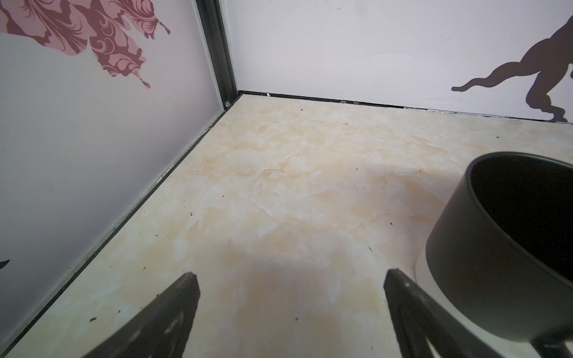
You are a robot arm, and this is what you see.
Question: Check whether the distance from the camera to point <459, 112> exceeds 0.2 metres.
(A) No
(B) Yes
Answer: B

Question: Camera distance of point <52, 194>?
(A) 0.14 metres
(B) 0.31 metres
(C) 0.21 metres
(D) 0.45 metres
Answer: C

Question: How far is point <280, 196> to point <414, 323>?
(A) 0.10 metres
(B) 0.06 metres
(C) 0.29 metres
(D) 0.18 metres
Answer: D

Question: What's the distance between point <304, 106> and point <52, 194>?
(A) 0.92 metres
(B) 1.48 metres
(C) 0.36 metres
(D) 0.58 metres
Answer: C

Question: Guess how far point <280, 196> is from the lens.
(A) 0.24 metres
(B) 0.40 metres
Answer: A

Question: distance from camera to point <409, 160>?
(A) 0.28 metres
(B) 0.16 metres
Answer: A

Question: What depth would a depth sensor at the camera report for point <414, 323>?
(A) 0.15 metres
(B) 0.08 metres
Answer: B

